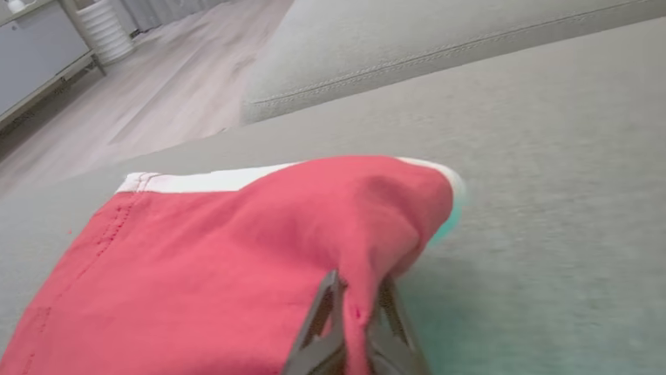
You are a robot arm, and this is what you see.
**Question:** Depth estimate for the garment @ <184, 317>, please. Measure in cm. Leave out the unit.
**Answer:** 13.0

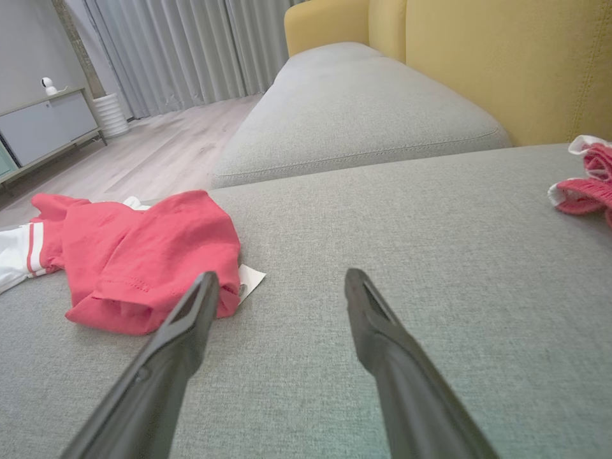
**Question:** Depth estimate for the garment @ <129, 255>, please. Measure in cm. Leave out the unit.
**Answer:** 20.7

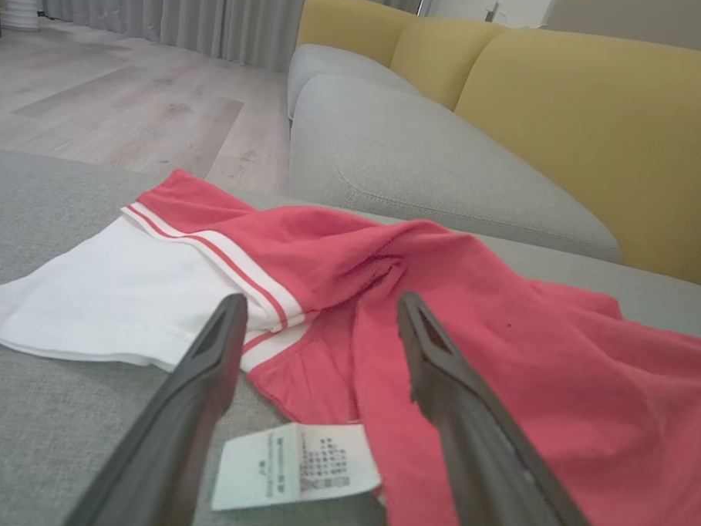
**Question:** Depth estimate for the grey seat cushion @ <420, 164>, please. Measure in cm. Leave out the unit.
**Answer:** 65.6

